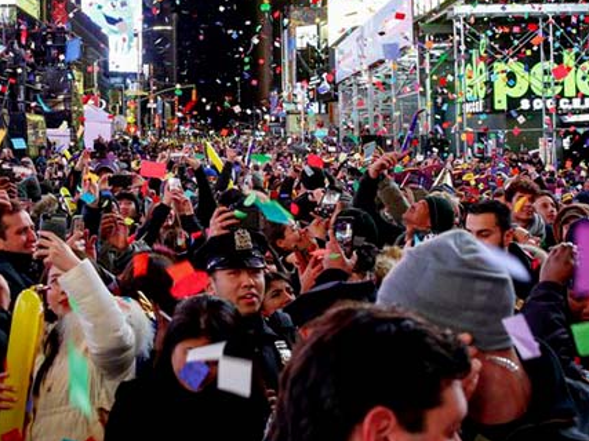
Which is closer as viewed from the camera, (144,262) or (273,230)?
(144,262)

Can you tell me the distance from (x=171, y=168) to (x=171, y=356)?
598 inches

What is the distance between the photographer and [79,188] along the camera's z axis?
42.1ft

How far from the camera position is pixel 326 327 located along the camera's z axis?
2.07 meters

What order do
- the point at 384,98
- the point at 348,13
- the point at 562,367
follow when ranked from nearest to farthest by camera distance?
the point at 562,367 → the point at 384,98 → the point at 348,13

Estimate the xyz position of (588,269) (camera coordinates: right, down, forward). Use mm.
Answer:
(1396, 231, 5236)

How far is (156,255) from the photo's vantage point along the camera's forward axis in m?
5.68

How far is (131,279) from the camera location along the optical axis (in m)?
5.52

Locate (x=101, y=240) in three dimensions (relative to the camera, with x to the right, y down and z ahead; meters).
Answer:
(-1.42, 0.15, 7.92)

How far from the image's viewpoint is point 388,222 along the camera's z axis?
8.94m

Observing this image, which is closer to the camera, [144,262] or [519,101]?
[144,262]

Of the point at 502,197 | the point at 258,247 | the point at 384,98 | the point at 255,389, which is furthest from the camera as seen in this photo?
the point at 384,98

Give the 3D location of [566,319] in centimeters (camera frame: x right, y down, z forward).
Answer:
(107, 39, 434)

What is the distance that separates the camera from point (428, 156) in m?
23.6

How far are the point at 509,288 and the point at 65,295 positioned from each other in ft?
6.92

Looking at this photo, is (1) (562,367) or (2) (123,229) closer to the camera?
(1) (562,367)

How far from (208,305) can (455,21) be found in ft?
81.6

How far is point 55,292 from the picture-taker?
4502mm

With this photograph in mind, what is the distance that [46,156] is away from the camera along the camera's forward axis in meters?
27.4

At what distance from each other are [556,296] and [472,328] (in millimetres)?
1544

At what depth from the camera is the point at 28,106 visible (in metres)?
41.8

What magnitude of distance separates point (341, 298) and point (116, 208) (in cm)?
478

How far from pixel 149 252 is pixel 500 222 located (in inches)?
74.5
